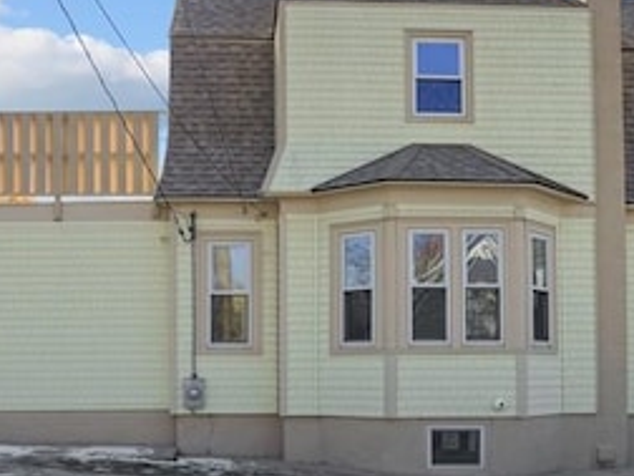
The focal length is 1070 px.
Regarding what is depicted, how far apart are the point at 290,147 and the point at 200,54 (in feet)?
8.39

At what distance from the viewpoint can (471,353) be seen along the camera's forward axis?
1405 centimetres

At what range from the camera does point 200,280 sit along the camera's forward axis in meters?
15.3

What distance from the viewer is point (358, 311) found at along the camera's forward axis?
14481 millimetres

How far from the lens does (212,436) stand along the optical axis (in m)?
15.1

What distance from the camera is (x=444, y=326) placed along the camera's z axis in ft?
46.3

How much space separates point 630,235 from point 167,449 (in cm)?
739

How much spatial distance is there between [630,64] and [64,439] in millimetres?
10358

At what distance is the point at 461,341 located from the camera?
14.1 m

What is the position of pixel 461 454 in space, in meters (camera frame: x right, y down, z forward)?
(1.92, 2.88, 14.08)

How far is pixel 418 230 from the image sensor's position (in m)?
14.2

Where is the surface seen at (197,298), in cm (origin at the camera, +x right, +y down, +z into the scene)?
(-171, 87, 1523)

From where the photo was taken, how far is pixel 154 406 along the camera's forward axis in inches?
611

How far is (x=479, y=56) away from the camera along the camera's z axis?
1526 centimetres

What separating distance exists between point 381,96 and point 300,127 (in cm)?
120

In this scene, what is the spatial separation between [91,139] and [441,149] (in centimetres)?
521

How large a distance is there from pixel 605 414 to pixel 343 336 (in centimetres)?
396

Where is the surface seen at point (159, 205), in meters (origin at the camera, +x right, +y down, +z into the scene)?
(-2.25, -0.46, 15.29)
